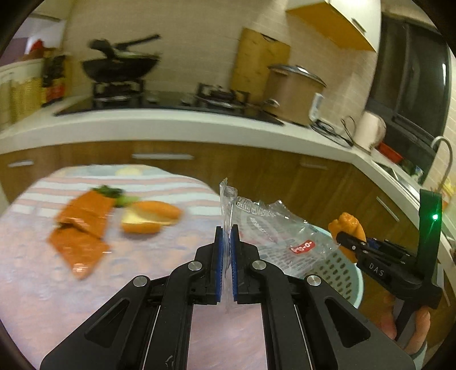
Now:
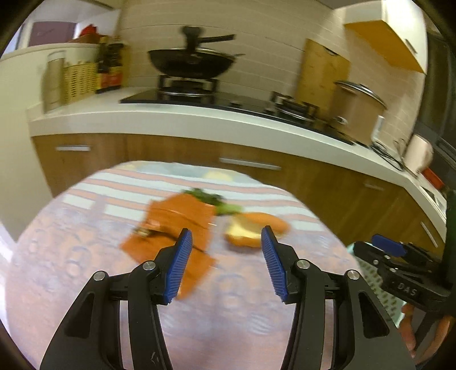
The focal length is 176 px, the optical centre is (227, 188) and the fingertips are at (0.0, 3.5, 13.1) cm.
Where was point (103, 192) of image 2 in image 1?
[38, 199]
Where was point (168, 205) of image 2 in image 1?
[77, 203]
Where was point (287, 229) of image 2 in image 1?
[182, 215]
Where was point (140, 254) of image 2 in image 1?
[56, 244]
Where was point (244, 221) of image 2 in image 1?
[139, 210]
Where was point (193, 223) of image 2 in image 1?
[93, 215]
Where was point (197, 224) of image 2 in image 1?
[96, 216]
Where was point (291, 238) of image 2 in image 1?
[186, 224]
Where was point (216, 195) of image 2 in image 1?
[117, 189]
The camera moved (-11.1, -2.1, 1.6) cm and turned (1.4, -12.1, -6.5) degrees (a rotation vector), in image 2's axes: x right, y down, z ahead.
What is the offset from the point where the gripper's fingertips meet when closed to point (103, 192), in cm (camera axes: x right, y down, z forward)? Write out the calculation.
Match in image 1: (38, 199)
Lens distortion: too large to triangulate
Depth ≈ 24.4 cm
Right of the camera ≈ -21.3 cm
Down from the camera ≈ 0.8 cm
From the fingertips = (right, down, depth) − fingertips = (-21.3, 0.8, 24.4) − (0.0, 3.5, 13.1) = (-21.3, -2.7, 11.3) cm
Is that point where the fingertips would close? no
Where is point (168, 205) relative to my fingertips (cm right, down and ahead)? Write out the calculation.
Match in image 1: (77, 203)
Lens distortion: too large to triangulate
Depth ≈ 21.5 cm
Right of the camera ≈ -7.7 cm
Down from the camera ≈ 2.2 cm
From the fingertips = (right, down, depth) − fingertips = (-7.7, 2.2, 21.5) − (0.0, 3.5, 13.1) = (-7.7, -1.3, 8.4) cm
Is that point where the fingertips would close? no
